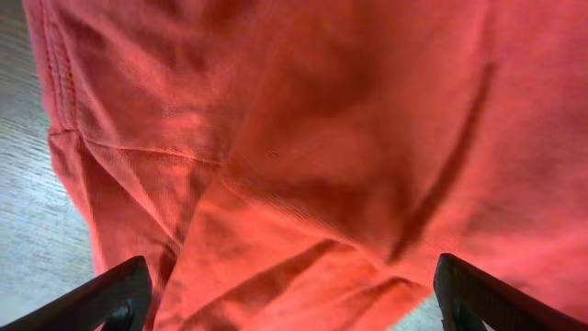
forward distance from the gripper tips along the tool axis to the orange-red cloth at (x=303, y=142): 4 centimetres
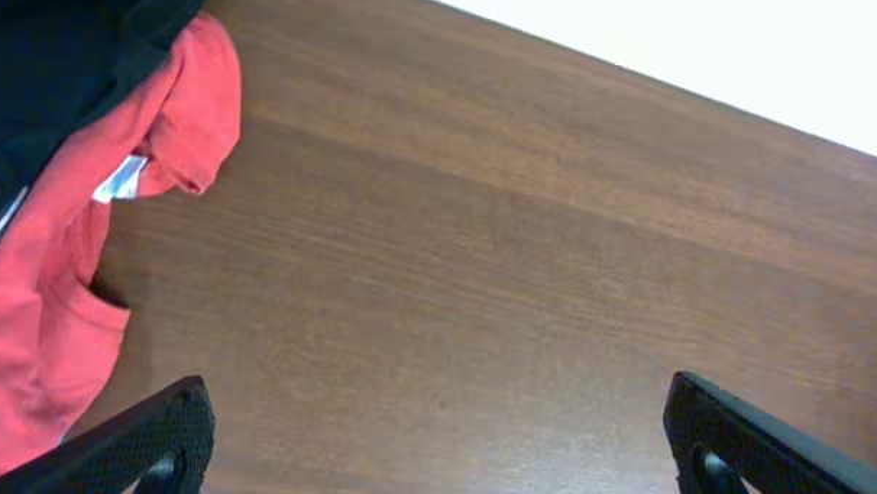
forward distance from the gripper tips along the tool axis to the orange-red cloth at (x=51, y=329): 14 centimetres
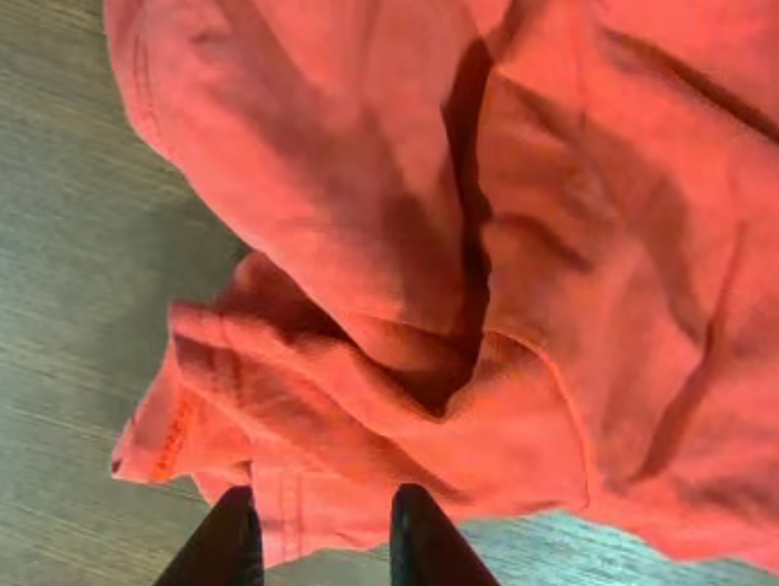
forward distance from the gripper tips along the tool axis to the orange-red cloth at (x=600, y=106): 12 centimetres
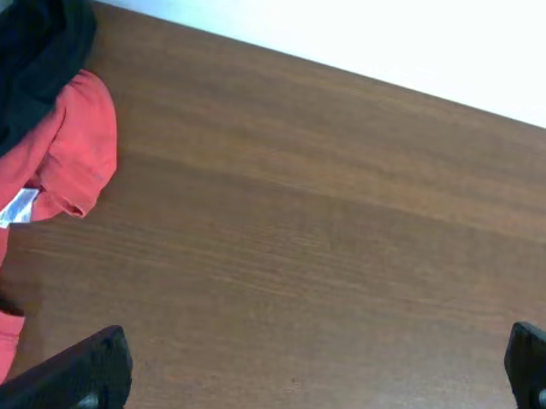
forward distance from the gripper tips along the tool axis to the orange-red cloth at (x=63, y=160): 23 centimetres
